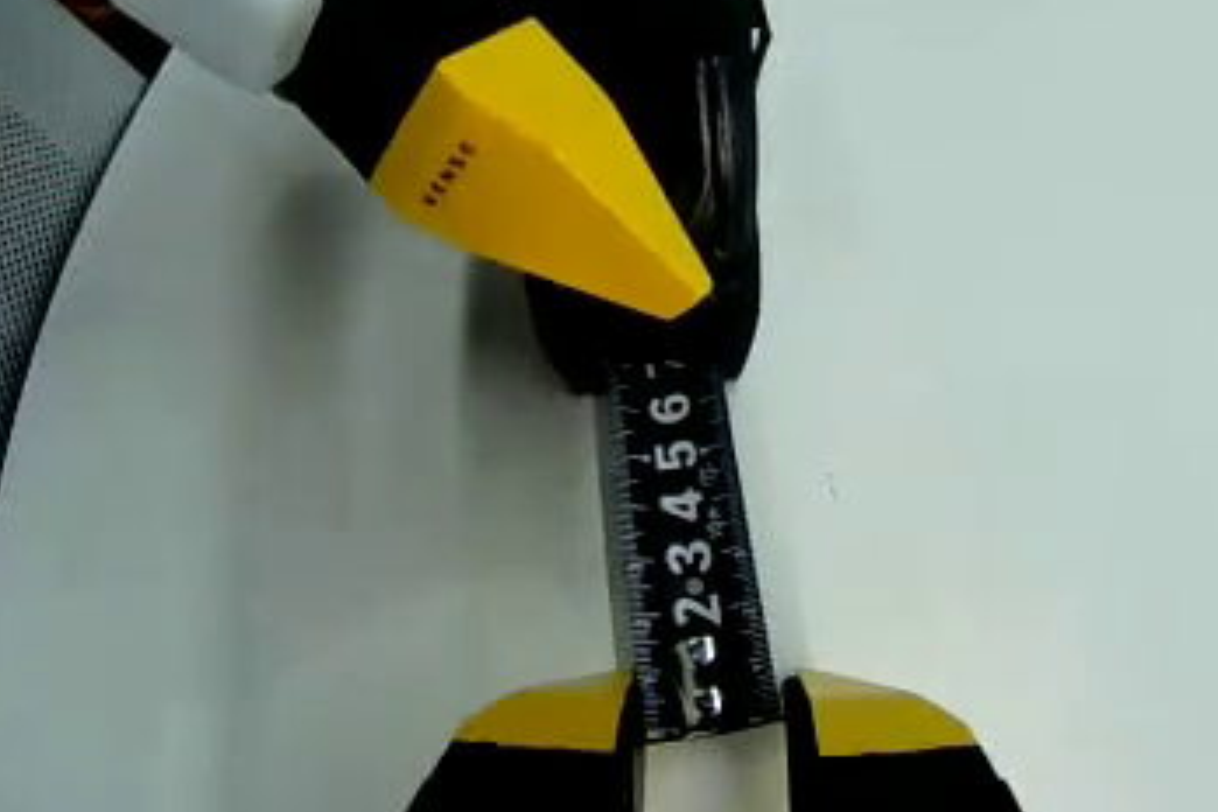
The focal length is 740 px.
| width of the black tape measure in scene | 0.024 m |
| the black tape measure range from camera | 0.120 m |
